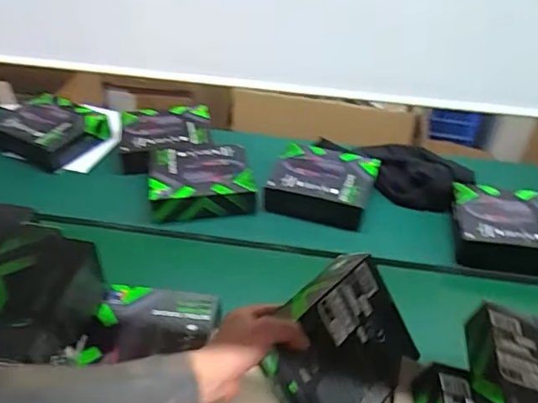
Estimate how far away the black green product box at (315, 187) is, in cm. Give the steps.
Edges: (271, 171), (370, 195)
True size ≈ 19.2 cm
Apparent size = √((370 - 271)² + (195 - 171)²) = 102 px
Focal length ≈ 510 px
Depth = focal length · true size / apparent size = 510 · 19.2 / 102 = 96.0 cm
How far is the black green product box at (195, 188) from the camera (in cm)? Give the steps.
Edges: (147, 186), (256, 186)
True size ≈ 20.2 cm
Apparent size = 256 - 147 = 109 px
Depth = focal length · true size / apparent size = 510 · 20.2 / 109 = 94.5 cm
